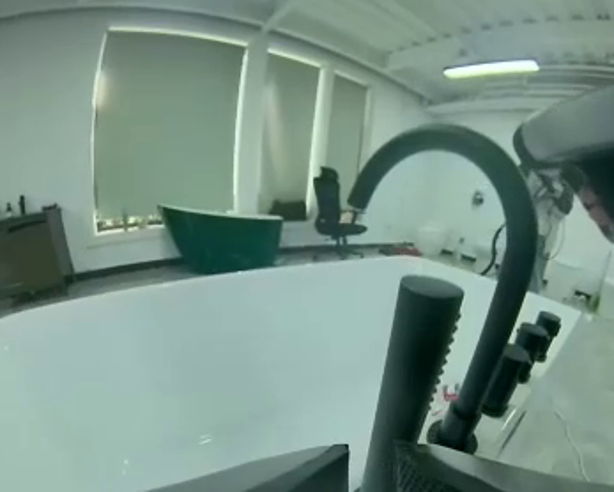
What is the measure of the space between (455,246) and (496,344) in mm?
4781

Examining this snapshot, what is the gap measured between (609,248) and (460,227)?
239.2cm

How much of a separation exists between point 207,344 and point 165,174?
3.06m

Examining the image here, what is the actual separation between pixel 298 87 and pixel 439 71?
6.833 feet

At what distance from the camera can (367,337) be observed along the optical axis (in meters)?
0.95

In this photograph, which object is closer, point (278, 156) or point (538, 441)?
point (538, 441)

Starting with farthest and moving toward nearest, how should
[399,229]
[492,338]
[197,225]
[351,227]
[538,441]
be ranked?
[399,229] → [351,227] → [197,225] → [538,441] → [492,338]

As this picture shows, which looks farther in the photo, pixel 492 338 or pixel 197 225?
pixel 197 225

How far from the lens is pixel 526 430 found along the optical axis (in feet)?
2.31

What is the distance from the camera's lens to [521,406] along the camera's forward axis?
25.7cm

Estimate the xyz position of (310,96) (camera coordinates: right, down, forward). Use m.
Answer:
(-0.013, -2.122, 3.756)

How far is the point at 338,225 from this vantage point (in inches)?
143.25

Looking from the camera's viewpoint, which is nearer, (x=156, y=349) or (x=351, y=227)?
(x=156, y=349)

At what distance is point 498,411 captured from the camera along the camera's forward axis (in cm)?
24.0

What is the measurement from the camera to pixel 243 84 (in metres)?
3.33

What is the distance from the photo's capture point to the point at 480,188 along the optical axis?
389.7cm

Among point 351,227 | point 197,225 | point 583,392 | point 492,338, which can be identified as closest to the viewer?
point 492,338

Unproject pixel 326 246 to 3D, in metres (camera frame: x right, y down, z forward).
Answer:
(0.292, 0.009, 4.140)

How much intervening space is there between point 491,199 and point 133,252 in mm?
5028

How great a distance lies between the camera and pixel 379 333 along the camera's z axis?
3.236 ft

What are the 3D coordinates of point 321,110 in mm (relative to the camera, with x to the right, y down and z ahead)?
(146, -1944, 3819)

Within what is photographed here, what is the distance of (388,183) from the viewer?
449.9 cm

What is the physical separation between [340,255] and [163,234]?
2.23 m
